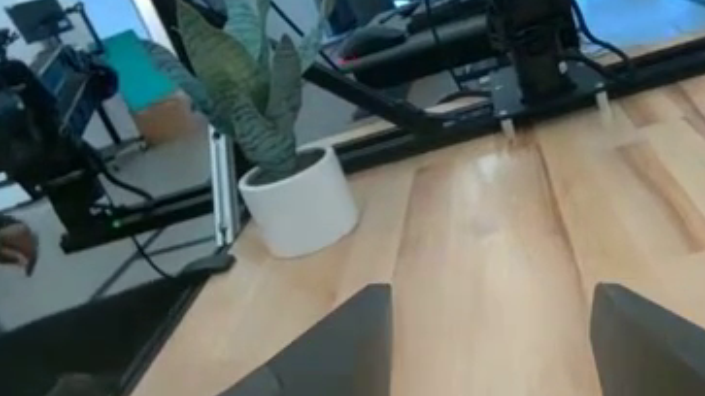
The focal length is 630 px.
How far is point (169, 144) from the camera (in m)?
4.14
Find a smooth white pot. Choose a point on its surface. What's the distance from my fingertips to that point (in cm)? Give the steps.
Where the fingertips would meet: pixel (502, 301), depth: about 10.9 cm
Smooth white pot: pixel (302, 208), depth: about 55.9 cm
Ahead = object depth - fingertip depth = 55.9 - 10.9 = 45.0 cm
Right of the fingertips: about -13.4 cm
Down from the fingertips: about -0.5 cm
Distance = sqrt(ahead^2 + right^2 + down^2) = sqrt(45.0^2 + (-13.4)^2 + (-0.5)^2) = 47.0 cm
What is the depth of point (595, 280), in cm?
40.6
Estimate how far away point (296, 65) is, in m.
0.53
